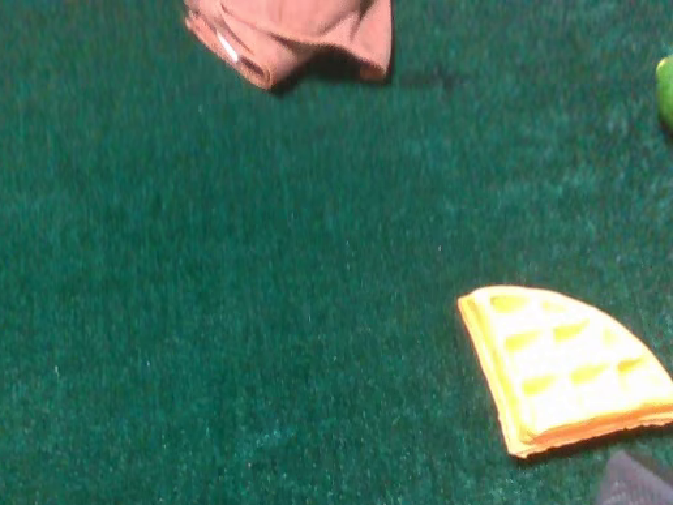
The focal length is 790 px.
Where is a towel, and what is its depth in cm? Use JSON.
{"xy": [288, 30], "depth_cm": 46.7}
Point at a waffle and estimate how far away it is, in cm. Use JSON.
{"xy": [562, 367], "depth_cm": 37.5}
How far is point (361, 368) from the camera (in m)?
0.408
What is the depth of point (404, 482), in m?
0.385
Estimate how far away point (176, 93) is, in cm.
47.9
